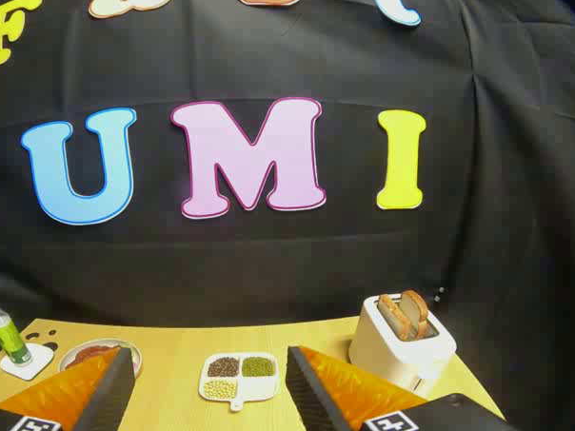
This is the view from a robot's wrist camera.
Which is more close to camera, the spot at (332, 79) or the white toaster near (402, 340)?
The white toaster near (402, 340)

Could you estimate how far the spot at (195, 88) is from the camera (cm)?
66.2 centimeters

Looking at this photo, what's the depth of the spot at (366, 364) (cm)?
50.6 centimeters

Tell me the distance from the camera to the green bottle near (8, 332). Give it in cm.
43.9 centimeters

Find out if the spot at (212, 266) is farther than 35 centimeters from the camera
Yes

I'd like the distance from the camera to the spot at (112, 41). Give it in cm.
58.5 centimeters

